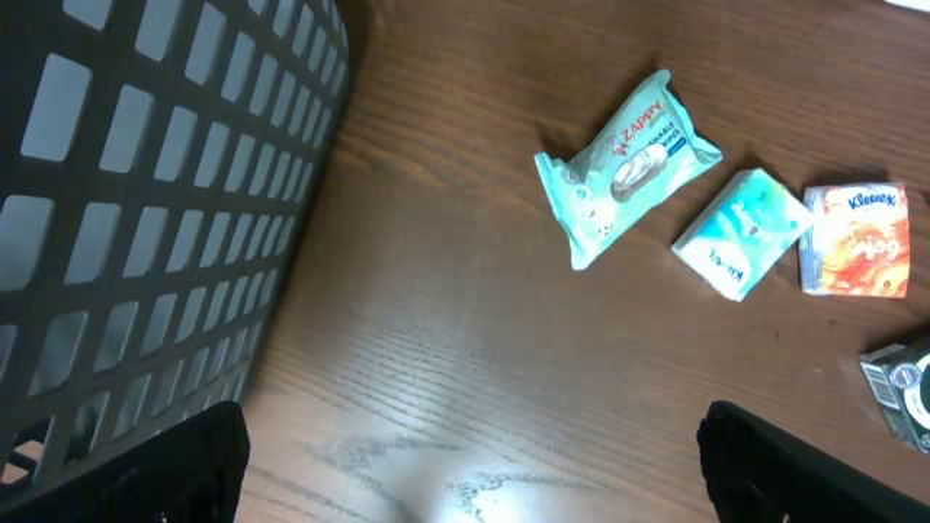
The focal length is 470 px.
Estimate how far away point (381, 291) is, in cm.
35.1
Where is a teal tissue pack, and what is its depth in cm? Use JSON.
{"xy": [647, 154], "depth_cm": 29.6}
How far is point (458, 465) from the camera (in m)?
0.352
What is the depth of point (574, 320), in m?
0.341
